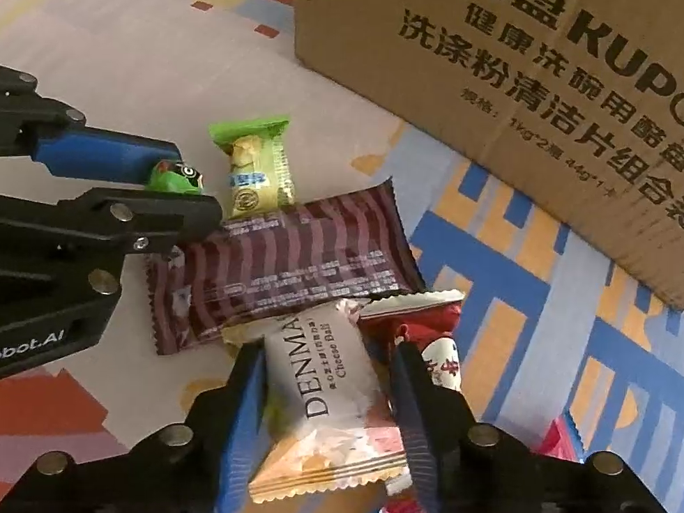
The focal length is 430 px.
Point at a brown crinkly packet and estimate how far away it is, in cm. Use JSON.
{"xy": [308, 254], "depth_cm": 14.9}
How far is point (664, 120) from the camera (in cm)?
9.9
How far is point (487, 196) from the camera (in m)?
0.175
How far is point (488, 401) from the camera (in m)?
0.138
